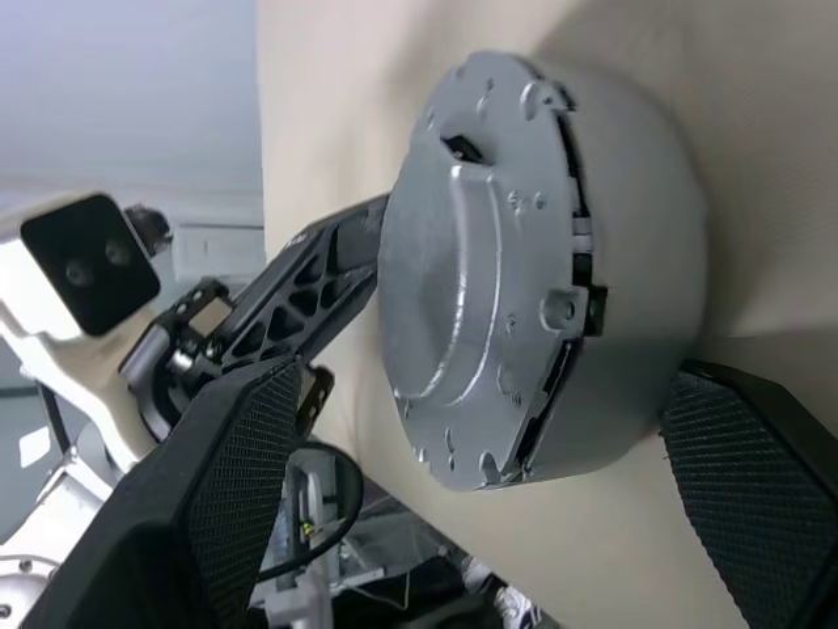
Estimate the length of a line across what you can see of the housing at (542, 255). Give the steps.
True size ~ 6.9 cm
Edges: (542, 64), (542, 480)
Size in the image = 480 - 64 = 416 px
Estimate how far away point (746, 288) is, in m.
0.090
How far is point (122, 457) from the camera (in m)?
0.155
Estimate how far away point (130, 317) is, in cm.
15.8
